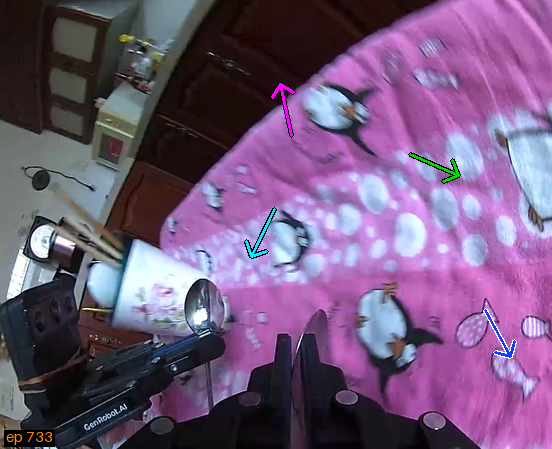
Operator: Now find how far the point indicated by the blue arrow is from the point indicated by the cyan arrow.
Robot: The distance is about 0.232 meters.
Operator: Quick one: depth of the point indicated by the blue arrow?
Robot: The point indicated by the blue arrow sits about 0.069 meters away.
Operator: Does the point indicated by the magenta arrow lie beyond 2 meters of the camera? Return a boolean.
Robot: False
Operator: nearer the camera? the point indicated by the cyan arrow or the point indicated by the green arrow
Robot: The point indicated by the green arrow, by the look of it.
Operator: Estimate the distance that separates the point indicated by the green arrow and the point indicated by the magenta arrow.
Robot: Best guess: 0.858 meters.
